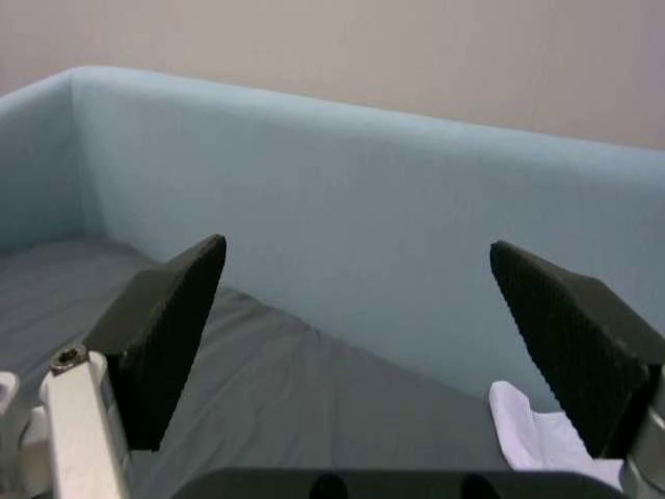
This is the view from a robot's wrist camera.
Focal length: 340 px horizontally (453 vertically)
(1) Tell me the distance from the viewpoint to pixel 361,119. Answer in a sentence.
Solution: In this image, the depth of pixel 361,119 is roughly 66.7 centimeters.
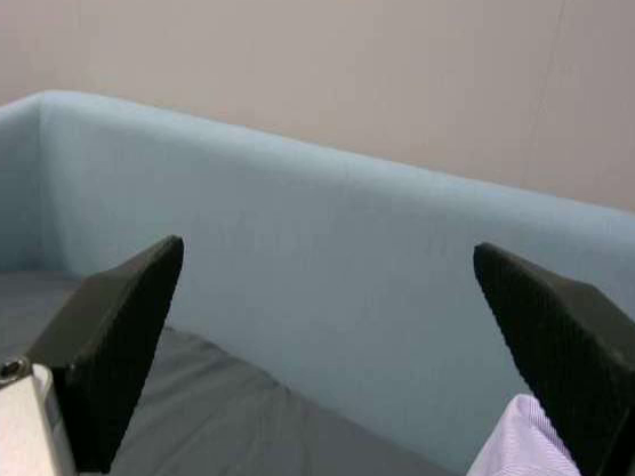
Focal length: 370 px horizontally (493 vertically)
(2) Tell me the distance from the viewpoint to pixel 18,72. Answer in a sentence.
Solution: In this image, the depth of pixel 18,72 is roughly 112.6 centimeters.
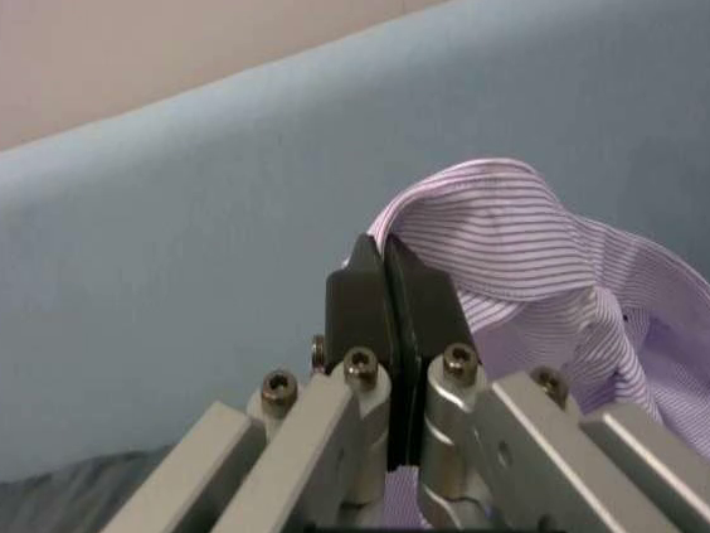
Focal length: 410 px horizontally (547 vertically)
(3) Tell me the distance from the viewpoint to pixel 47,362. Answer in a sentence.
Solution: In this image, the depth of pixel 47,362 is roughly 58.7 centimeters.
